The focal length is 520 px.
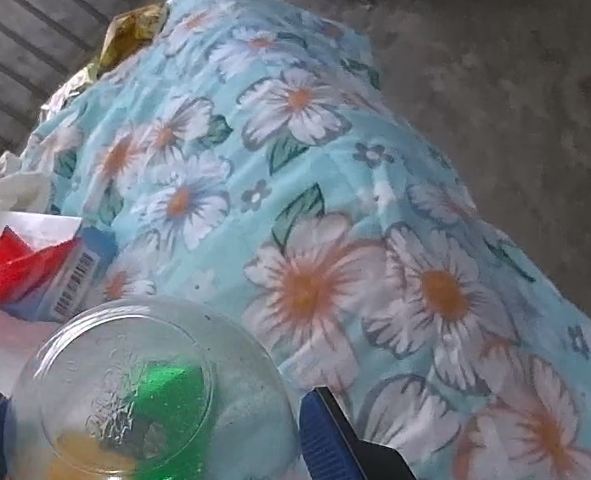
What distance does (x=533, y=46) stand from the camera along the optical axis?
786 mm

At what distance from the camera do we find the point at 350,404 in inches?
6.48

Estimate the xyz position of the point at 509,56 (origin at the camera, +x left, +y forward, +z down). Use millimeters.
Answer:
(-382, 810, -309)

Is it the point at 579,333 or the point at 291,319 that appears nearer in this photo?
the point at 291,319

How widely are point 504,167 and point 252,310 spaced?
2.092ft

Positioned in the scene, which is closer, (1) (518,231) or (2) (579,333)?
(2) (579,333)

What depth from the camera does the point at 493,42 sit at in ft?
2.757

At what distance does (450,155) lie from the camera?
0.798 meters

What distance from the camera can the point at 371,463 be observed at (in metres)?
0.085

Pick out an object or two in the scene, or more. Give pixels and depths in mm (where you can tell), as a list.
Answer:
- floral cloth [362, 266]: 189 mm
- clear plastic cup [158, 462]

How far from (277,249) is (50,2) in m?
2.236

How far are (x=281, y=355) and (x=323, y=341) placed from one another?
0.017m

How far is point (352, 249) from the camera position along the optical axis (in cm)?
19.5

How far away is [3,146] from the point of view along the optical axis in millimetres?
2176

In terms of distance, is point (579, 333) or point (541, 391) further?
point (579, 333)

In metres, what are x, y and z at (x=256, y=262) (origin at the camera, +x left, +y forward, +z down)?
(0.016, 0.216, 0.009)

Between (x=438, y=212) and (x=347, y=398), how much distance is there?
0.288 ft

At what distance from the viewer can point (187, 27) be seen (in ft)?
1.233
